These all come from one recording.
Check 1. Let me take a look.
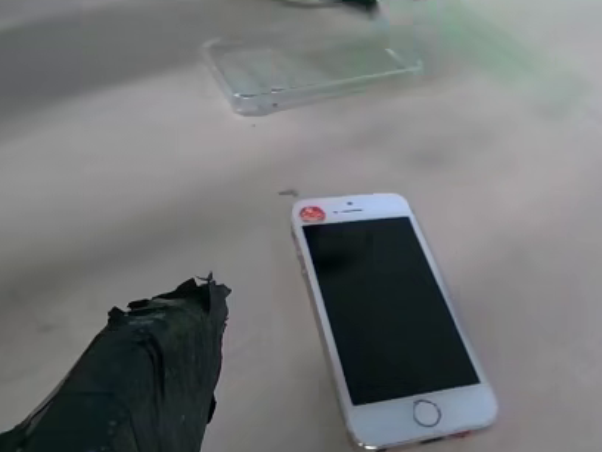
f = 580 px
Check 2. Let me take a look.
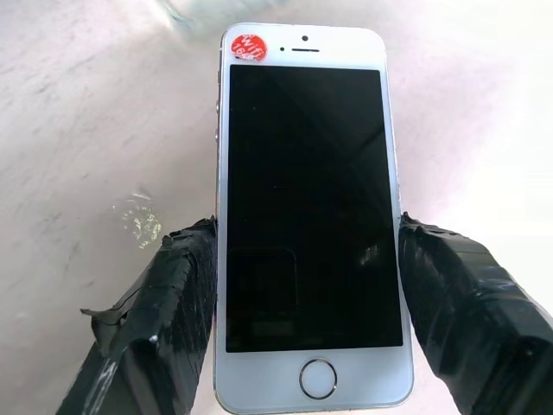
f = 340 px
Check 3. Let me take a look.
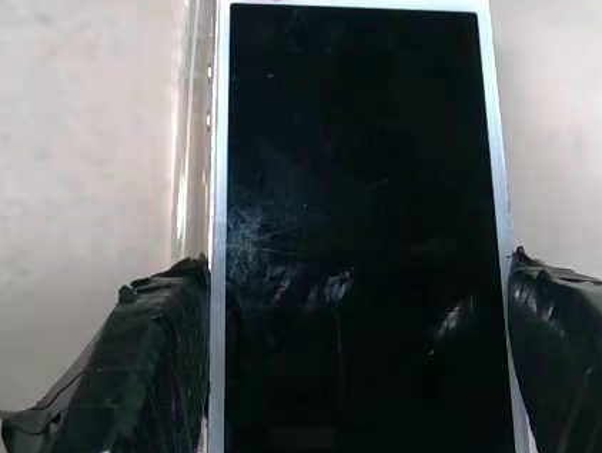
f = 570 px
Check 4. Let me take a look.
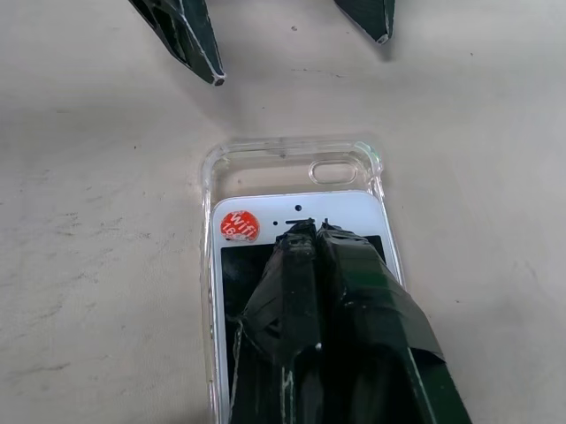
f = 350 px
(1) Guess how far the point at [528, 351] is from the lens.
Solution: The range from the camera to the point at [528, 351] is 11 cm.
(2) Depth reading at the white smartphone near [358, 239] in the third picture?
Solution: Measured from the camera, the white smartphone near [358, 239] in the third picture is 10 cm away.
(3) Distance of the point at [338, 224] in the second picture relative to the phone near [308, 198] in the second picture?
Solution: The distance of the phone near [308, 198] in the second picture from the point at [338, 224] in the second picture is about 1 cm.
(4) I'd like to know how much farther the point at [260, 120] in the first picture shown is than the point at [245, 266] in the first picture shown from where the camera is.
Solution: Relative to the camera, the point at [260, 120] in the first picture shown is deeper than the point at [245, 266] in the first picture shown by 6 cm.
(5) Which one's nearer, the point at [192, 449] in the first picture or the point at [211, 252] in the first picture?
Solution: Of the point at [192, 449] in the first picture and the point at [211, 252] in the first picture, nearest the camera position is the point at [192, 449] in the first picture.
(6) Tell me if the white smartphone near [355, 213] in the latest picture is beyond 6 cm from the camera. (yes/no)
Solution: Yes.
